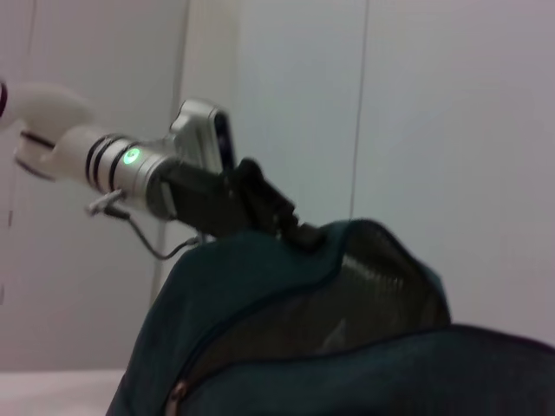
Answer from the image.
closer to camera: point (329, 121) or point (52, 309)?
Point (329, 121).

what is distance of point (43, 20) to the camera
138 cm.

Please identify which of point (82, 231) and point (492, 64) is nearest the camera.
Point (492, 64).

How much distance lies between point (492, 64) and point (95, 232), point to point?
114 cm.

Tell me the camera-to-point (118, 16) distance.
145 cm.

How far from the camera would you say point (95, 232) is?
141 cm.

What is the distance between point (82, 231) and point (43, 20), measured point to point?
56 cm.

